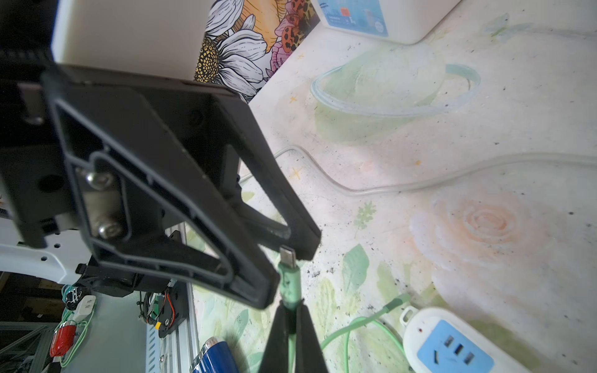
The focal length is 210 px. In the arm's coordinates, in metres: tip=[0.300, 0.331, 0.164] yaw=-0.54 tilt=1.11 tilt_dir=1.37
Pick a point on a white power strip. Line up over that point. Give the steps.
White power strip: pixel (444, 345)
Spot straight below the gripper: (294, 314)
Offset right in the image ≈ 0.050 m
Offset up in the image ≈ -0.013 m
Image right, in the arm's axes = (cos(yaw), sin(yaw)) = (cos(-0.54), sin(-0.54)) = (0.858, -0.514)
Image up, in the arm's axes = (-sin(yaw), cos(yaw)) = (0.514, 0.858)
Move = offset right × image right + offset up × image up = 0.050 × (0.858, -0.514) + (-0.013) × (0.514, 0.858) = (0.036, -0.037) m
Target = tip + move = (0.300, 0.331) + (0.036, -0.037) = (0.336, 0.294) m
Distance to move = √(0.036² + (-0.037)²) = 0.052 m
Lined up already (within 0.02 m)? 0.052 ≥ 0.02, so no
